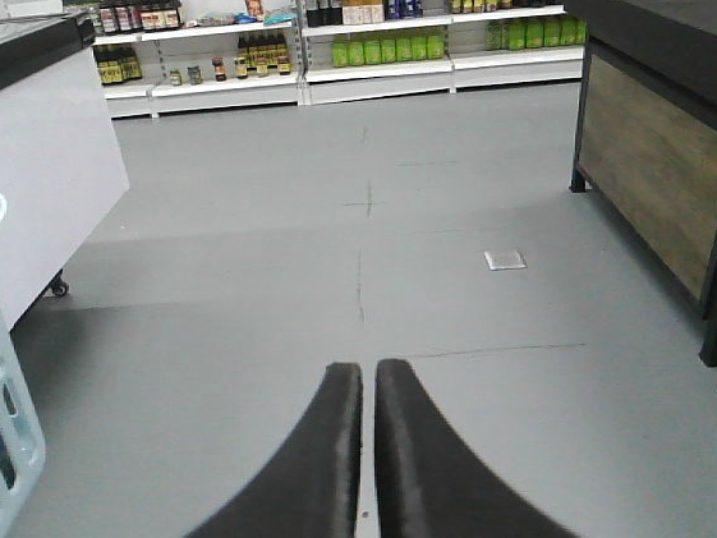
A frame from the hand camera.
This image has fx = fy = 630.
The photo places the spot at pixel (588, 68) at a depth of 2.20 m.
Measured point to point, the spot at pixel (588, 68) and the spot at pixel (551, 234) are 0.60 m apart.
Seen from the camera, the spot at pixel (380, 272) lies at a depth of 2.05 m.
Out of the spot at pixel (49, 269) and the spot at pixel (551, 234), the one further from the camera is the spot at pixel (551, 234).
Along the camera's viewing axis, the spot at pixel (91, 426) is 1.53 m out.
